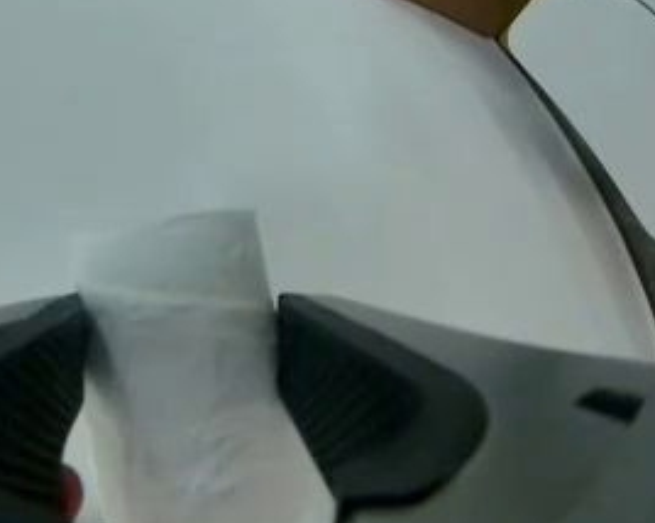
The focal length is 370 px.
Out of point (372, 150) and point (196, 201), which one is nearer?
point (196, 201)

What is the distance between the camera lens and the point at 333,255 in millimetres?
286

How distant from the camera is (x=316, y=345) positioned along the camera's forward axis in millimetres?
91

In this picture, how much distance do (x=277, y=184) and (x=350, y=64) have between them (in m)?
0.221

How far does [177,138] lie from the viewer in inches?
9.13

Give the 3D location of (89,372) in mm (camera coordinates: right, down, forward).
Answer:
(-58, 34, 87)

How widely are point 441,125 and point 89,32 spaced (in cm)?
42.2

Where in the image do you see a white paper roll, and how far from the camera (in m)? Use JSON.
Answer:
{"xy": [182, 406], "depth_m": 0.087}

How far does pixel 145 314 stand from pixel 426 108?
1.515ft

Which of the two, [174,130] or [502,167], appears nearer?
[174,130]

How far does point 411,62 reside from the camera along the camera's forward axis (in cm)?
49.4

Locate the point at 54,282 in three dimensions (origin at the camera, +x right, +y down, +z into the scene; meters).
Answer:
(-0.135, 0.021, 0.161)

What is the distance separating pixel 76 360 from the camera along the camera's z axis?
3.22 inches

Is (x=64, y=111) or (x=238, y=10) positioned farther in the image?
(x=238, y=10)

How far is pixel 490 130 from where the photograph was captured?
0.553 metres

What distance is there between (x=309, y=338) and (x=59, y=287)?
146 mm

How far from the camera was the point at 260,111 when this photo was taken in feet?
0.951

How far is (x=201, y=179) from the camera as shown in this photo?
234 millimetres
